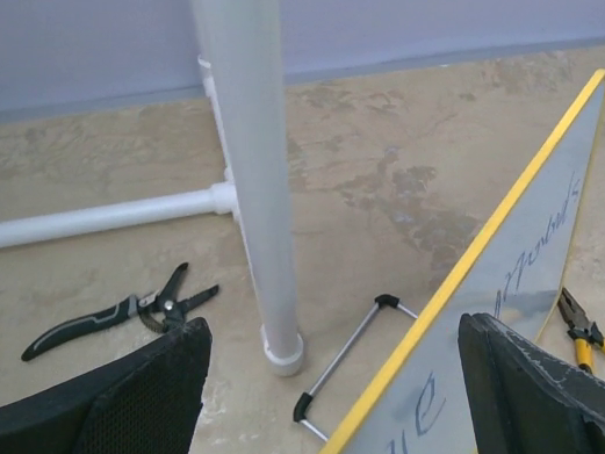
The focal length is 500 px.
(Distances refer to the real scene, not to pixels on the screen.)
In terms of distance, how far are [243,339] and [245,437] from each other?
89mm

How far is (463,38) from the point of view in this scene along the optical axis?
2.442 ft

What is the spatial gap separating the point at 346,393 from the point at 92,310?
10.02 inches

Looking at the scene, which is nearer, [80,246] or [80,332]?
[80,332]

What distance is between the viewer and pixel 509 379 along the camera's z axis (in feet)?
0.315

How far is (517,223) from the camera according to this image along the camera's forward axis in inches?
9.89

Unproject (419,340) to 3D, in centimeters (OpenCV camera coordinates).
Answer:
(4.8, 4.6, 19.6)

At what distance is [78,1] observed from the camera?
579mm

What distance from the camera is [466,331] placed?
134 millimetres

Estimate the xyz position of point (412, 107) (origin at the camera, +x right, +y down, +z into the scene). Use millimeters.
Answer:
(151, -162, 667)

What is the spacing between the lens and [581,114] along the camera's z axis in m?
0.276

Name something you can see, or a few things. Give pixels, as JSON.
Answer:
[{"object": "whiteboard", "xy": [520, 257]}]

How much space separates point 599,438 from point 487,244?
6.64 inches

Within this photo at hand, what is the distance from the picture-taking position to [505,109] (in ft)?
2.198

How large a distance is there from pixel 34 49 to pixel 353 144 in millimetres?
381

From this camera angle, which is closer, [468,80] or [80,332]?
[80,332]

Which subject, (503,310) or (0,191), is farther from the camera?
(0,191)

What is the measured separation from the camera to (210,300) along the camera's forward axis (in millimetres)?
508
